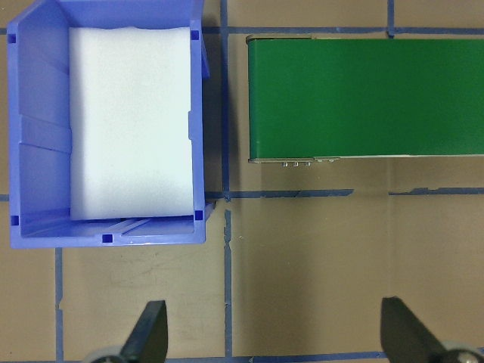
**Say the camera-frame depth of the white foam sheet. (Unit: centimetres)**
Roughly 46.5 centimeters

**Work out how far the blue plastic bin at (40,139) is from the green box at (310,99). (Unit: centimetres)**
Roughly 32.0 centimeters

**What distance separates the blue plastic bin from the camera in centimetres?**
Roughly 39.5 centimeters

